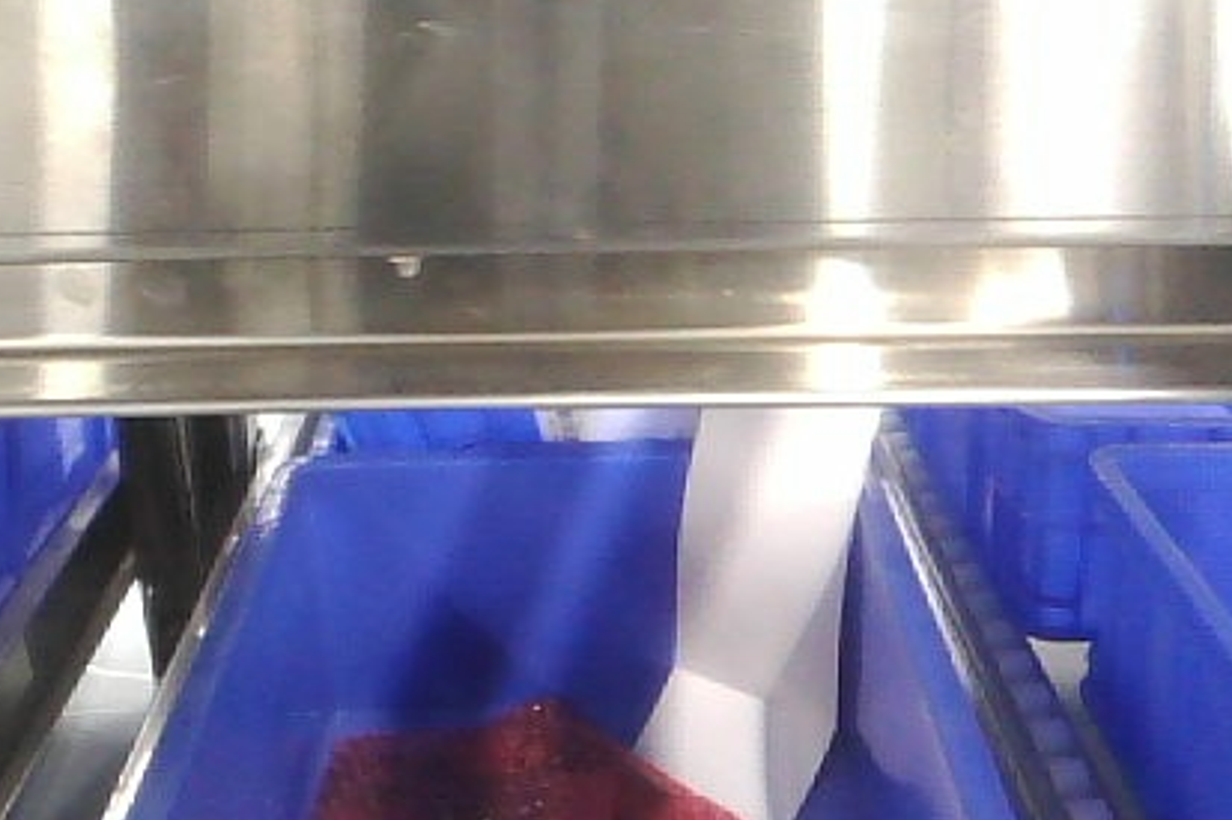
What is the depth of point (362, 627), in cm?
90.2
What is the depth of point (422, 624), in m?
0.90
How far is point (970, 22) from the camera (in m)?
0.26
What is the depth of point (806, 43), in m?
0.26
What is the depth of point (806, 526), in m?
0.83
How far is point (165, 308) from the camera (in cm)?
30.0
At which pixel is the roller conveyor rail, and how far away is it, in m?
(997, 666), 0.983 m
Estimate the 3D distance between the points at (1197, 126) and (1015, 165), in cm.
3.3
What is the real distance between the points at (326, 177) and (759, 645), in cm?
67.5
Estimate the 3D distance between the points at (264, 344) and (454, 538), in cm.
61.0
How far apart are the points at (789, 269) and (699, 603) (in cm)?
62.7
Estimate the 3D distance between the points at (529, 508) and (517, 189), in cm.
64.3
